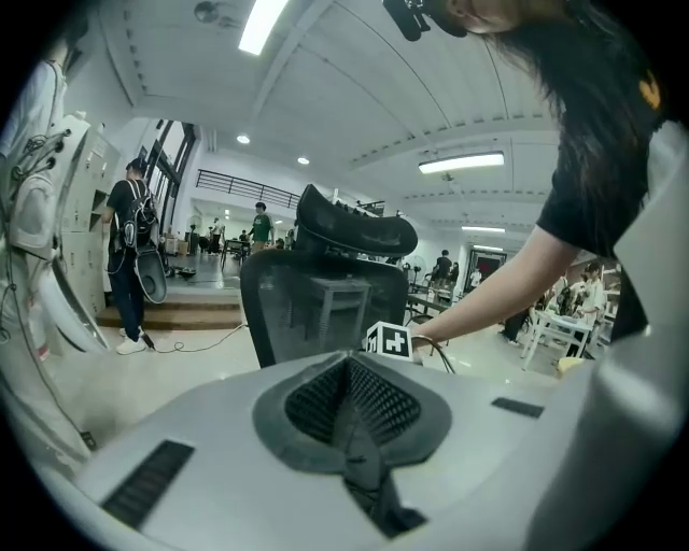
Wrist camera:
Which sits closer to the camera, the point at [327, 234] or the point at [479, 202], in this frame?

The point at [327, 234].

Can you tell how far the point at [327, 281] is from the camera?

0.425 meters.

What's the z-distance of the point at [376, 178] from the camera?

3.221 meters.

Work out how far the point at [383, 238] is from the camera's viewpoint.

0.431 meters.

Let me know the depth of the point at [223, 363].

1.093 meters.

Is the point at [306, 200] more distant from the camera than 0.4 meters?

No.

